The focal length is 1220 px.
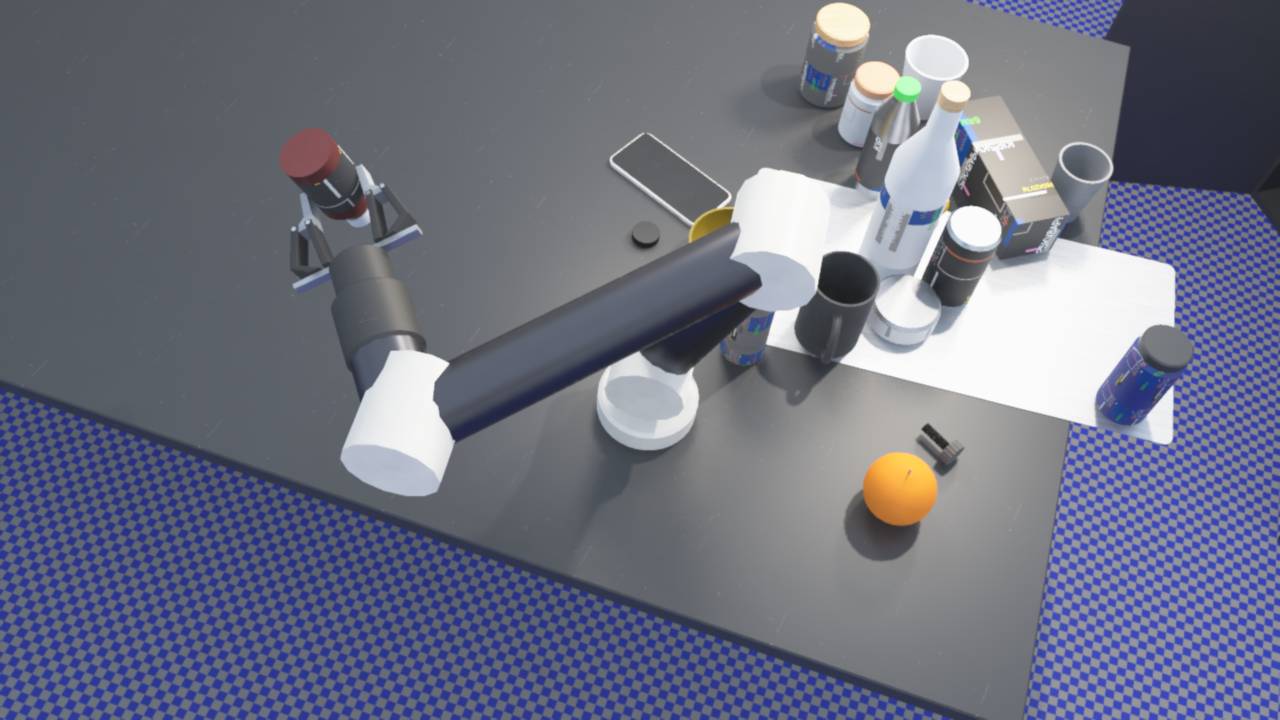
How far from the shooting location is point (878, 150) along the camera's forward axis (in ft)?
4.964

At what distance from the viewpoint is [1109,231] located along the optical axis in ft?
8.019

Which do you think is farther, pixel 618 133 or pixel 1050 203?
pixel 618 133

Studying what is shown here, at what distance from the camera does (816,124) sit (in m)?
1.649

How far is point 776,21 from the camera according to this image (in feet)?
5.749

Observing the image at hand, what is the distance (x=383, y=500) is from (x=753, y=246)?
1.700 ft

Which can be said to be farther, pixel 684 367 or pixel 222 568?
pixel 222 568

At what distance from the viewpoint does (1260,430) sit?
2215mm

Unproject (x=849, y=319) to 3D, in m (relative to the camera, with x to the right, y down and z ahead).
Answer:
(0.237, -0.046, 1.377)

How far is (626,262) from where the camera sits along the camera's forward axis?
150.1 centimetres

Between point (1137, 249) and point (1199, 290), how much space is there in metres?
0.140

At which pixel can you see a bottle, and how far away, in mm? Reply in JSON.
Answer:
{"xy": [325, 175], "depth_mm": 1119}

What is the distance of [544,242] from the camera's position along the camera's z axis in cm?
150.8

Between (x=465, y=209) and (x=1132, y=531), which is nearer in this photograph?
(x=465, y=209)

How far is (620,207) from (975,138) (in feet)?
1.517

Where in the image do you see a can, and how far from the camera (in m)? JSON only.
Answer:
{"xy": [962, 254], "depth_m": 1.409}

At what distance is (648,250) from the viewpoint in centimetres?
151.4

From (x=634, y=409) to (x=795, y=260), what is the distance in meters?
0.330

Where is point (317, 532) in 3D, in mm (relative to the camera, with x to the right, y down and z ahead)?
(-524, 280, 1977)
